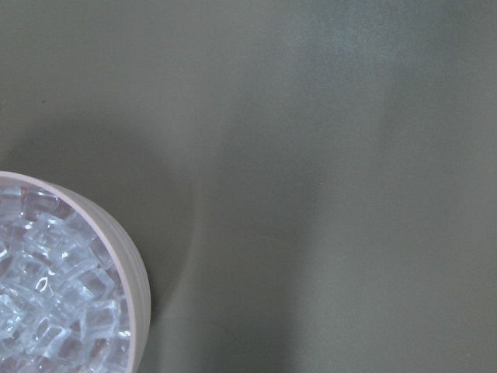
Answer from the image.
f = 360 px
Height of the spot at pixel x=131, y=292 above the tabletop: 93 millimetres
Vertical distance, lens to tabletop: 301 millimetres
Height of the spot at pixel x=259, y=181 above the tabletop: 0 millimetres
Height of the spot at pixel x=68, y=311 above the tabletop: 61 millimetres
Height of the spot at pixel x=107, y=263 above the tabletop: 58 millimetres
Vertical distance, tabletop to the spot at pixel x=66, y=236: 66 millimetres
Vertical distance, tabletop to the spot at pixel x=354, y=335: 0 millimetres
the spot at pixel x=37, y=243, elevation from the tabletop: 62 millimetres
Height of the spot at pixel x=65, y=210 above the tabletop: 63 millimetres
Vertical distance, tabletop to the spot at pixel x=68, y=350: 57 millimetres
